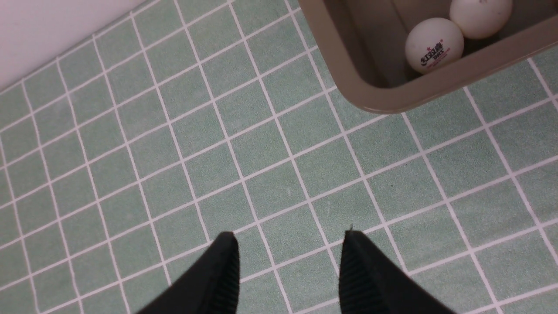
Query: Give the depth of the spot at column 183, row 226 relative to the camera.
Result: 13.7 inches
Query: Estimate the extra distance from the camera to the spot at column 31, row 273 compared with the spot at column 486, row 181.
Result: 3.9 inches
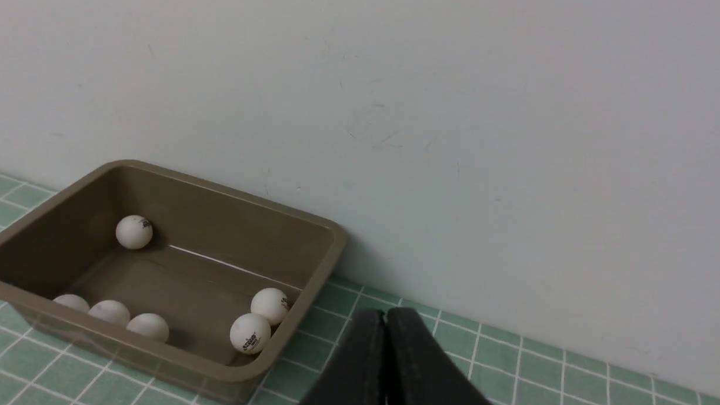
Query: Give the depth of the spot at column 672, row 392 relative to the camera.
Result: 22.2 inches
